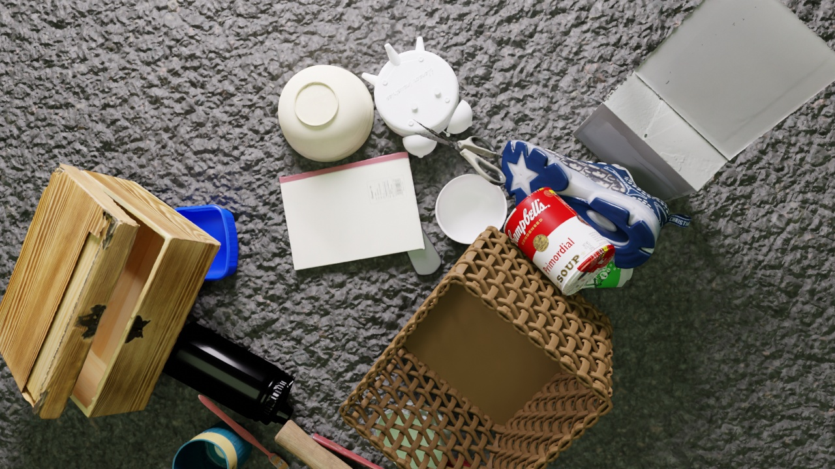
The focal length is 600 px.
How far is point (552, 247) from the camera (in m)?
0.73
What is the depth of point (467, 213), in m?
0.87
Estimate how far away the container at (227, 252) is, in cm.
92.4
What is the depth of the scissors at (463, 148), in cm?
85.6
